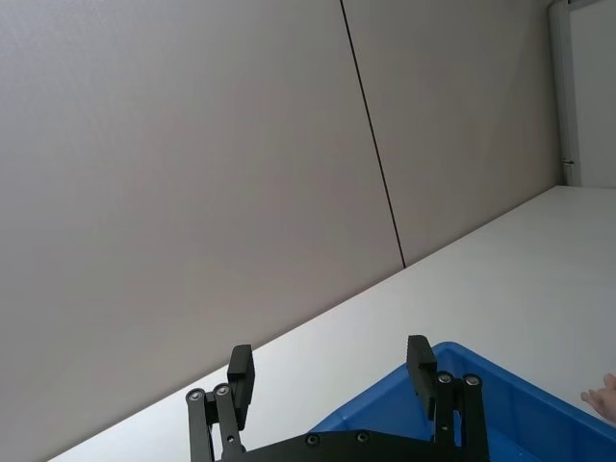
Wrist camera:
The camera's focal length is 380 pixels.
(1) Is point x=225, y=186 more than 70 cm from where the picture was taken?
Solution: nope
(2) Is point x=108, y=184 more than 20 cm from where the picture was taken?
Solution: yep
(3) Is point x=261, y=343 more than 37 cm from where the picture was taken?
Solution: yep
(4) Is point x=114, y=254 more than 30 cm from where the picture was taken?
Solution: yep
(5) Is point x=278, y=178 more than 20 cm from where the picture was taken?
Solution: yep
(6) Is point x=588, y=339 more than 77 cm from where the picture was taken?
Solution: nope
